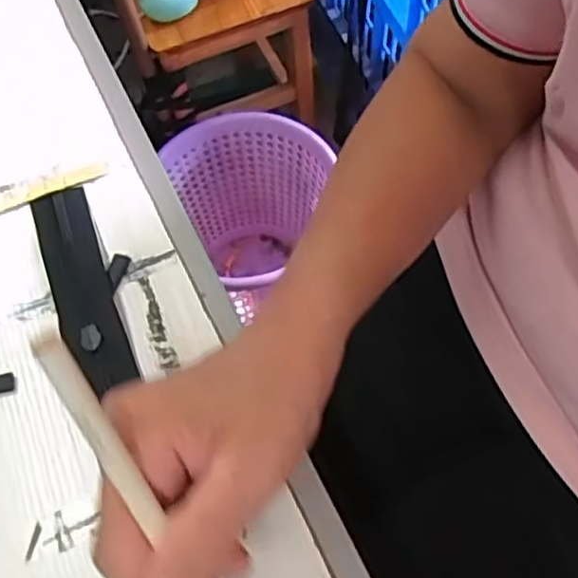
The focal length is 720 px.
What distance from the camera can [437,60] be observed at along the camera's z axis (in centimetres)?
37.0

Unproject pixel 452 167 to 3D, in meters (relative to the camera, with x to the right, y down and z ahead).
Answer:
(0.086, -0.065, 0.378)

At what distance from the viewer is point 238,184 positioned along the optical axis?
1.113 metres

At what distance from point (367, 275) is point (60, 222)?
0.175 metres

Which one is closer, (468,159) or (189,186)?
(468,159)

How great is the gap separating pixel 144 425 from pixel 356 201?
15.2cm

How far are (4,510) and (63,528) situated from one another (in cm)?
2.8

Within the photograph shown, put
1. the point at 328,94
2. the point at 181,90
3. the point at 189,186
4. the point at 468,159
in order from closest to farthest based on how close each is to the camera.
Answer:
the point at 468,159 → the point at 181,90 → the point at 189,186 → the point at 328,94

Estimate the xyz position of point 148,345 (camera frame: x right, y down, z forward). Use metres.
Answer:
(-0.070, 0.027, 0.361)

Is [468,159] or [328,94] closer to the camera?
[468,159]

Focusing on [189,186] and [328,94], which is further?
[328,94]

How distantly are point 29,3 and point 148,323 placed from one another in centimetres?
27.2

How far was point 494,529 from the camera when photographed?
45.8 centimetres

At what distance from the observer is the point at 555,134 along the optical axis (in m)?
0.319

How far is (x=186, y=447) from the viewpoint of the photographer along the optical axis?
0.250 metres

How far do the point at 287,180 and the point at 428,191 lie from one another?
28.49 inches

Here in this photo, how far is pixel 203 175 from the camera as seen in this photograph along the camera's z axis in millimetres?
1059

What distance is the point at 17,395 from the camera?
1.161ft

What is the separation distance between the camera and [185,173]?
1036 mm

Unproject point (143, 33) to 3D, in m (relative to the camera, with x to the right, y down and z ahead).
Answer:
(-0.183, -0.322, 0.886)

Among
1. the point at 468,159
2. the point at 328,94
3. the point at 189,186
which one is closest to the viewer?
the point at 468,159

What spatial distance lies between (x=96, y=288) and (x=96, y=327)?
0.087ft

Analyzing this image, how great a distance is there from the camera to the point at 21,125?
0.569 metres
